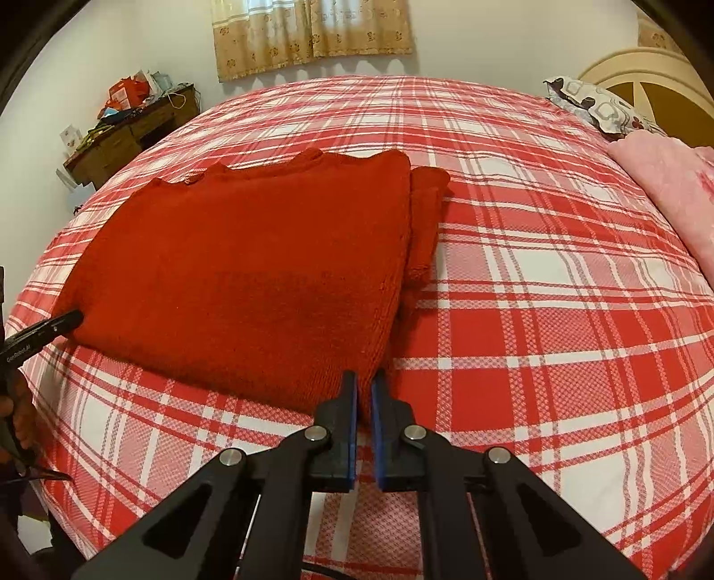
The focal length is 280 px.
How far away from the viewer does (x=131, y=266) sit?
7.55 inches

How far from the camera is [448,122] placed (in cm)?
37.2

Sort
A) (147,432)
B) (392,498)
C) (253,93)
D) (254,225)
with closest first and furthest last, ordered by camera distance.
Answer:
1. (392,498)
2. (147,432)
3. (254,225)
4. (253,93)

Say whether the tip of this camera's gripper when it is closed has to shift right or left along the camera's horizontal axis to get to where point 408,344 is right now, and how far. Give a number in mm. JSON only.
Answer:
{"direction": "right", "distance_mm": 25}

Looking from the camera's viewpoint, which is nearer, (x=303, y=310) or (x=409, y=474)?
(x=409, y=474)

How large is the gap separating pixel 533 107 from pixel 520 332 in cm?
87.7

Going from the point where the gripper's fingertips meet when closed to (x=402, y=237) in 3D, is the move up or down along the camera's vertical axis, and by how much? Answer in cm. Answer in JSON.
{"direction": "up", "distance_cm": 7.9}

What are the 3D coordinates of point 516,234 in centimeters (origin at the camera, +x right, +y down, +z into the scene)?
(13.3, -6.3, 20.0)

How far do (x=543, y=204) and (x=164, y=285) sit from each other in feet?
1.17

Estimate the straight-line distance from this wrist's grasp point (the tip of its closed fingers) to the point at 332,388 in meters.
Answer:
0.01

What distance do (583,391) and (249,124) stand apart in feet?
2.30

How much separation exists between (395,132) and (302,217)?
0.845 feet

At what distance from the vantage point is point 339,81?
782mm

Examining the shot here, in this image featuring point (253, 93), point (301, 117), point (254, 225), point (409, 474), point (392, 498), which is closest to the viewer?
point (409, 474)

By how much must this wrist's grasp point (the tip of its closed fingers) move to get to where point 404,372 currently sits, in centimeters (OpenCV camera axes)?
(2.2, -0.4, 0.9)

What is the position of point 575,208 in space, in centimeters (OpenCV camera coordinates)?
(24.1, -11.2, 22.0)

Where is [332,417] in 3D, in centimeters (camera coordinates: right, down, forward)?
(-0.9, 3.7, 8.9)

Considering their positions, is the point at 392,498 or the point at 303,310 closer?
the point at 392,498

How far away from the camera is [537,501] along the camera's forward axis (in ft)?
0.15

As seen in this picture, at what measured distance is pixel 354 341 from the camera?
13.4 cm

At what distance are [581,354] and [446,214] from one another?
158mm

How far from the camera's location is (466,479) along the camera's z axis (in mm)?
62

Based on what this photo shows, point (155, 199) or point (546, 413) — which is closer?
point (546, 413)

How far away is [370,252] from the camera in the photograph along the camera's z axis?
0.509 ft

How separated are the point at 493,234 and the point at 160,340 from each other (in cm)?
26.3

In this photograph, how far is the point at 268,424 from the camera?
0.411 feet

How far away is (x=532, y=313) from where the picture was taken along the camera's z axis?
0.15m
